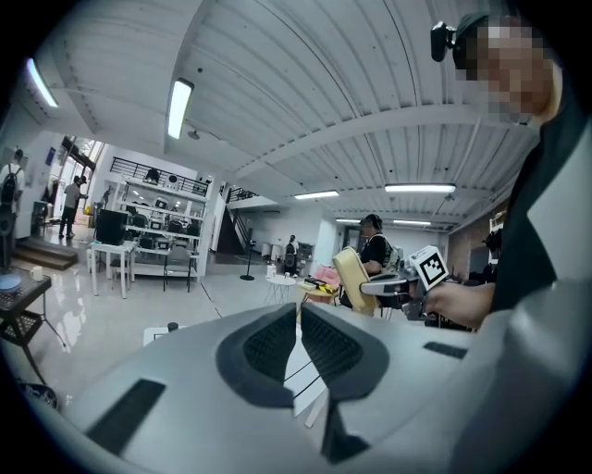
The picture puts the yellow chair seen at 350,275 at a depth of 0.32 m.
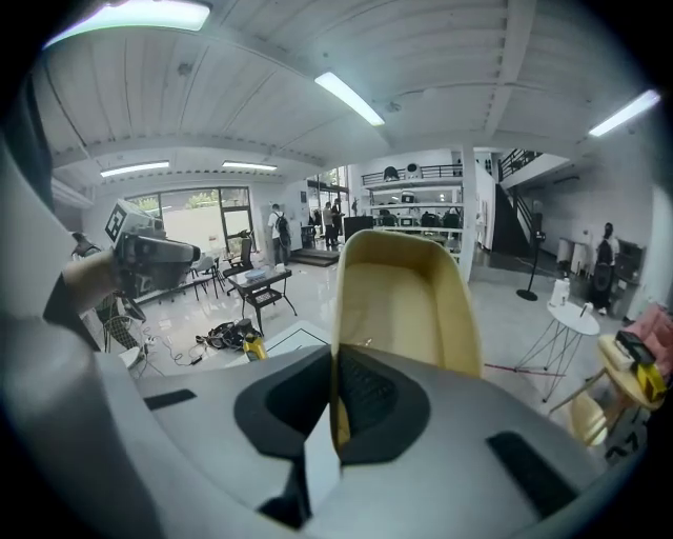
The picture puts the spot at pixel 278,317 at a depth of 2.12 m.
